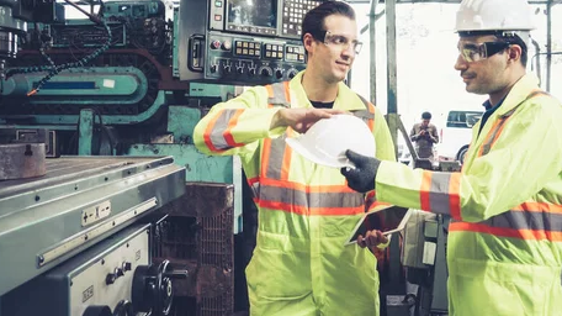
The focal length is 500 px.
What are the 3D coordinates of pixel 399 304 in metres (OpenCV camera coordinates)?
(0.60, 0.73, 2.53)

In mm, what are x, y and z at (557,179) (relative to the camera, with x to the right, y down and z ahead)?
(721, 56, 1284)

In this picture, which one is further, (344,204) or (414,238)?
(414,238)

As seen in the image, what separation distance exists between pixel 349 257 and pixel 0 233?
3.31 ft

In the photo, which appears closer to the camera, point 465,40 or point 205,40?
point 465,40

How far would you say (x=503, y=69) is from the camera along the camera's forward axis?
4.71 ft

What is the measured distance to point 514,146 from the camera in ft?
3.78

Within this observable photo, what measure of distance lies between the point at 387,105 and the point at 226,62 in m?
0.91

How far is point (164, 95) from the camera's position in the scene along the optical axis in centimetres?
228

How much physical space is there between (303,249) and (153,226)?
0.45 m

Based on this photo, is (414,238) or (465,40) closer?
(465,40)

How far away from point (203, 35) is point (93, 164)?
922 mm

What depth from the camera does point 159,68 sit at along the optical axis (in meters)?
2.30

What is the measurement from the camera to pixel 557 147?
1.18m

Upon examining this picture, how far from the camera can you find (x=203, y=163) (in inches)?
84.9

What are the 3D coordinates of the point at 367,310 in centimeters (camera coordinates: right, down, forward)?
(26, 46, 153)

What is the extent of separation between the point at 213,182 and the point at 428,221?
97 cm

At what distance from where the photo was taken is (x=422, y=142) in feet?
25.8

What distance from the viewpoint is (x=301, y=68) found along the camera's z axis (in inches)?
87.6

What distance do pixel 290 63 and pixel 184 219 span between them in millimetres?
805

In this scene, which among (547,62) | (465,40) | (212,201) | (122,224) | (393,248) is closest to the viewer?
(122,224)

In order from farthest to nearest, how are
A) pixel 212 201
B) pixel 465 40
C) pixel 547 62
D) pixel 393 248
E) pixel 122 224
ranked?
1. pixel 547 62
2. pixel 393 248
3. pixel 212 201
4. pixel 465 40
5. pixel 122 224

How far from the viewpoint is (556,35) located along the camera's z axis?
10.2 meters
